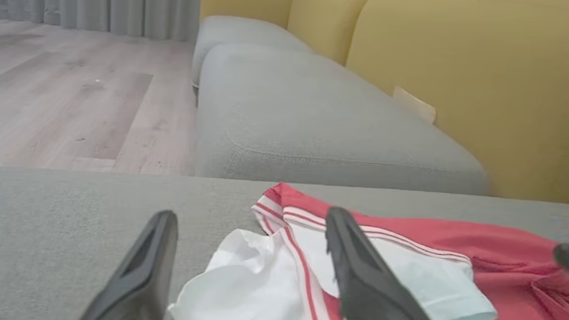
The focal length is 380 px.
Q1. More than 33 centimetres between the camera and the spot at (548, 38)? Write 1 for yes and 0 for no.
A1. 1

Q2. Camera-to-spot at (333, 152) range? Reply in plain English.
A2. It's roughly 69.8 centimetres from the lens.

Q3. How much distance lies between the spot at (64, 153) and the spot at (548, 38), point to point? Reply in plain English.
A3. 130.4 centimetres or so.

